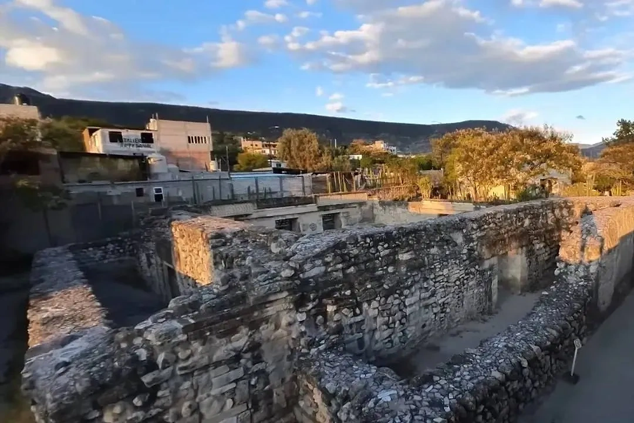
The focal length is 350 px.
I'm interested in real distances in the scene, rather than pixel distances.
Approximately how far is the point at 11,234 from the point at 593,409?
17573 mm

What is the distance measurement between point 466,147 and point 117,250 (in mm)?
18460

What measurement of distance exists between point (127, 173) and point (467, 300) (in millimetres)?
19374

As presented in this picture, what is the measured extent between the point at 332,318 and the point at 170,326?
1.99 metres

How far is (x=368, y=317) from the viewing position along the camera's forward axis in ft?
16.1

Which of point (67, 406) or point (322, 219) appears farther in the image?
point (322, 219)

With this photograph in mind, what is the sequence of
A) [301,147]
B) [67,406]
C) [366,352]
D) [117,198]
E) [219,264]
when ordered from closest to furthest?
[67,406] < [366,352] < [219,264] < [117,198] < [301,147]

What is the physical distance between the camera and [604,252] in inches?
284

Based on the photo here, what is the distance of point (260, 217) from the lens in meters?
17.4

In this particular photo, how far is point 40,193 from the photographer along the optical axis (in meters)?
12.8

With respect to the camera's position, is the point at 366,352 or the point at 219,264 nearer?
the point at 366,352

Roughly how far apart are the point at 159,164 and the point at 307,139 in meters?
25.3

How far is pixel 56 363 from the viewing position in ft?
10.3

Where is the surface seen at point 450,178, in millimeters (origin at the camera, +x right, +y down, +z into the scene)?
(9226, -2291, 24328)

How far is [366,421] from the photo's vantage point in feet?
10.4

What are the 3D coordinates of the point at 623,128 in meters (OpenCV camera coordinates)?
(20.13, -5.42, 23.16)

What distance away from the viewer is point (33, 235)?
1366 centimetres

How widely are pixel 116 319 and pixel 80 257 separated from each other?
12.4ft

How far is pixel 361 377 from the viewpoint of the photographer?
12.1 ft

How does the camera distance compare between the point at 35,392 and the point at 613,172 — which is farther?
the point at 613,172

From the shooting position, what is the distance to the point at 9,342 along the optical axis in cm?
648

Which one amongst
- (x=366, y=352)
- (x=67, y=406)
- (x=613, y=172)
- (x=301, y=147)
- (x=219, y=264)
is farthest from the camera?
(x=301, y=147)

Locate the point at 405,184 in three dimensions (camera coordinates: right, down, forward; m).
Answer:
(7.11, -2.18, 28.16)
